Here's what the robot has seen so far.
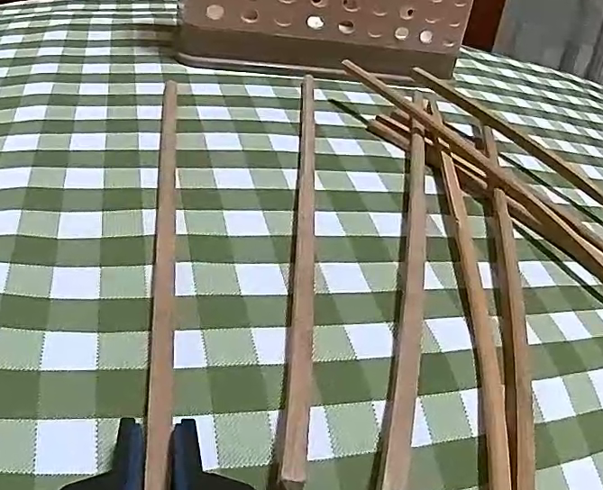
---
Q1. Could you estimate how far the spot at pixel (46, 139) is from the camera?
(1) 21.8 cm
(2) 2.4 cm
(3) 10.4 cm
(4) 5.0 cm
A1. 1

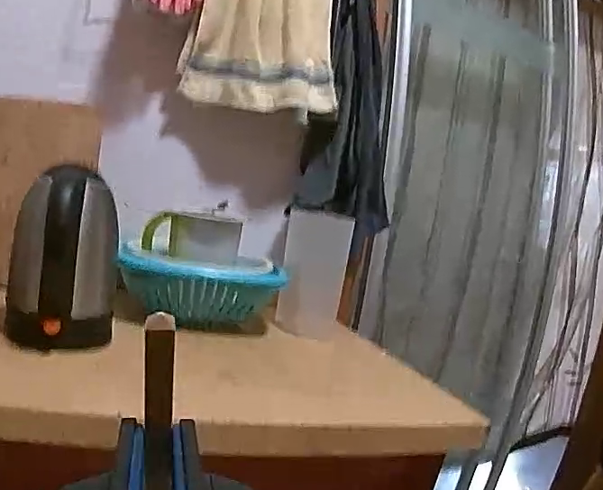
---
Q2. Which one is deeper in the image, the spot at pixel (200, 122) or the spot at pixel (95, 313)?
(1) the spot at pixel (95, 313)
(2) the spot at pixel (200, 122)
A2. 2

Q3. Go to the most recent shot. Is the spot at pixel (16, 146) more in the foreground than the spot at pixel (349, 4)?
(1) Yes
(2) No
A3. 1

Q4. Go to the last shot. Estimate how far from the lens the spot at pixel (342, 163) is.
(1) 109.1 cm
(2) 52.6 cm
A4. 1

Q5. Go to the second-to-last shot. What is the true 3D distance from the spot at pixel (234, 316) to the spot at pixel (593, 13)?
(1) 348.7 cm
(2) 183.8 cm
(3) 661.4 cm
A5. 2

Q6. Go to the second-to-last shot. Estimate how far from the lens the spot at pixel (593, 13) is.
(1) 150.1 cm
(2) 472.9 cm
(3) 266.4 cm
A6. 1

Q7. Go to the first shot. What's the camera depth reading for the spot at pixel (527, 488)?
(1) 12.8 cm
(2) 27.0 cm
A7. 1

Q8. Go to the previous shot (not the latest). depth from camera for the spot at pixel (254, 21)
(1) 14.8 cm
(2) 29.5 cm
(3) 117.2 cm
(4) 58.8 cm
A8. 2

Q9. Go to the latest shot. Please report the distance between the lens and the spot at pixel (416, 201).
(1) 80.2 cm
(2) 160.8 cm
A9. 2

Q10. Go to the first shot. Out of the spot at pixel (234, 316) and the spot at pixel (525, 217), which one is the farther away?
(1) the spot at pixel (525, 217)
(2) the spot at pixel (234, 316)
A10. 1

